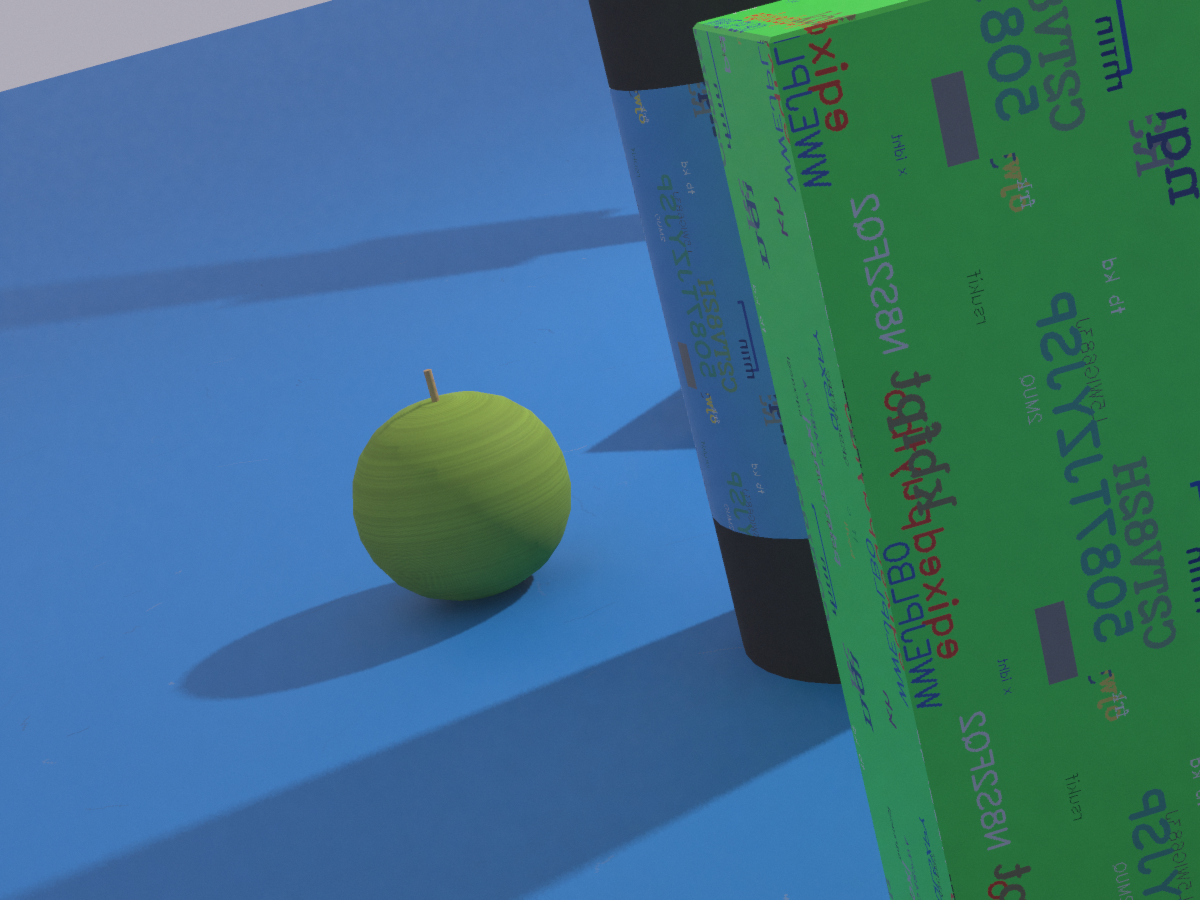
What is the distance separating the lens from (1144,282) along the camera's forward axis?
32.3 cm

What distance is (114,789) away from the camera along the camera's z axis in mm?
565

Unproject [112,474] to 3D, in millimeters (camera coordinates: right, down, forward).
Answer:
(-219, 11, 916)

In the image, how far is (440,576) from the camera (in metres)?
0.617

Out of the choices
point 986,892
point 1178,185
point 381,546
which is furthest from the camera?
point 381,546

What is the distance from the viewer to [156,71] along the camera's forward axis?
157.59 inches

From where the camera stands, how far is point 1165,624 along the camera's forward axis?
0.339 m

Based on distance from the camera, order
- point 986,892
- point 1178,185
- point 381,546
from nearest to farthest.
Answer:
1. point 1178,185
2. point 986,892
3. point 381,546

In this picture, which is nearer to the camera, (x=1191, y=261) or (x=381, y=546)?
(x=1191, y=261)

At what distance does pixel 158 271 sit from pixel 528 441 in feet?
2.979

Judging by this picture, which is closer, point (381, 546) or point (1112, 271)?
point (1112, 271)

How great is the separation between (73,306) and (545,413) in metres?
0.674

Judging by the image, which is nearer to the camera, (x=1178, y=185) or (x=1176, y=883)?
(x=1178, y=185)

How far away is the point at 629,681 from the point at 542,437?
105 millimetres

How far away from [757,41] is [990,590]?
0.315ft

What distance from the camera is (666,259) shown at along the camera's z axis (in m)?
0.504

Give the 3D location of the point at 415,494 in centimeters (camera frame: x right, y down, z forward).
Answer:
(-5.5, 1.3, 60.9)

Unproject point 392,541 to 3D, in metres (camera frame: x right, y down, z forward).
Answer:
(-0.063, 0.028, 0.616)

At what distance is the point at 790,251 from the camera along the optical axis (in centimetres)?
32.8

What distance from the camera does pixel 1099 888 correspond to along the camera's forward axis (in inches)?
13.73

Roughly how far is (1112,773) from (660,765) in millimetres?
170

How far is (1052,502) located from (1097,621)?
0.074 feet

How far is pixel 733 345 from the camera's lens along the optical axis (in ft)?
1.626
